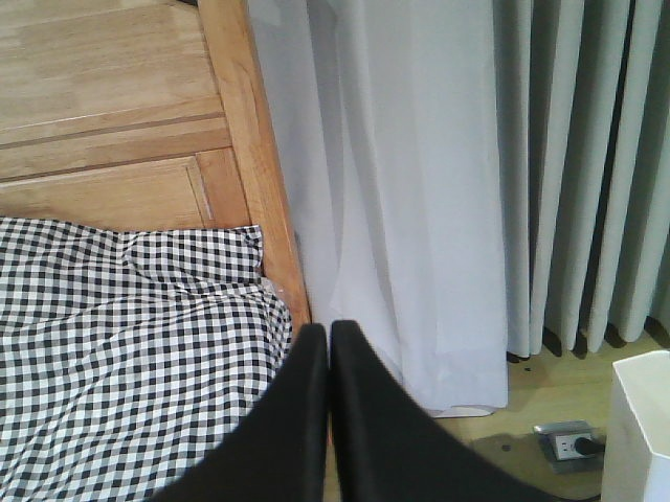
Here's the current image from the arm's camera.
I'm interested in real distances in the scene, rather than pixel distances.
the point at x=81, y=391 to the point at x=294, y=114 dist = 574 millimetres
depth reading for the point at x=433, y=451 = 69 millimetres
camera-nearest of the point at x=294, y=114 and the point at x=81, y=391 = the point at x=81, y=391
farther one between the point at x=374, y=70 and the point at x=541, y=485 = the point at x=541, y=485
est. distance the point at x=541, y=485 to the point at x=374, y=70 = 884 millimetres
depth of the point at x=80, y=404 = 715 millimetres
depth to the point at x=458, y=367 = 1123 millimetres
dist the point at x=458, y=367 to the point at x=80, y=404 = 743 millimetres
